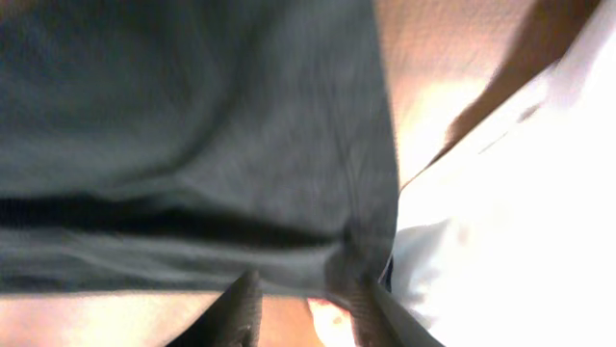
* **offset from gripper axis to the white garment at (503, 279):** 9.8 centimeters to the right; 4.1 centimeters down
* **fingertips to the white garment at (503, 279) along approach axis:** 4.7 centimeters
